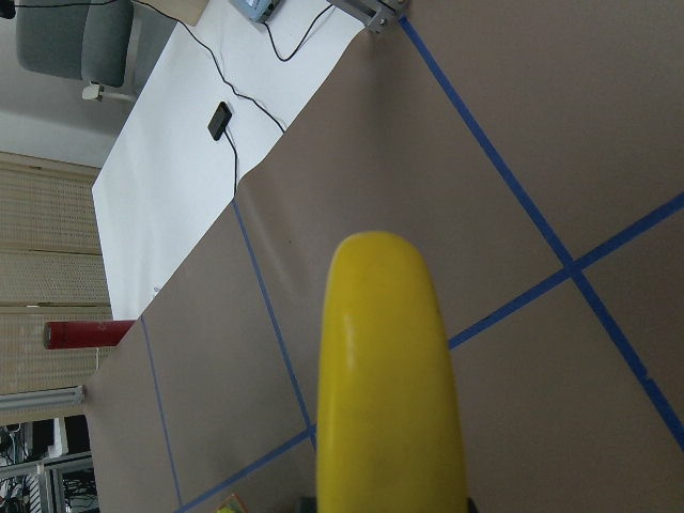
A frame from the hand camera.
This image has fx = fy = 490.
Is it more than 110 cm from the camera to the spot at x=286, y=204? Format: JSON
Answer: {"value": false}
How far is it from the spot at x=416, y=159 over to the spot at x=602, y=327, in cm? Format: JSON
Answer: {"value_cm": 26.1}
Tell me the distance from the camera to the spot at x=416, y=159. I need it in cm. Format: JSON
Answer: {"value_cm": 56.0}
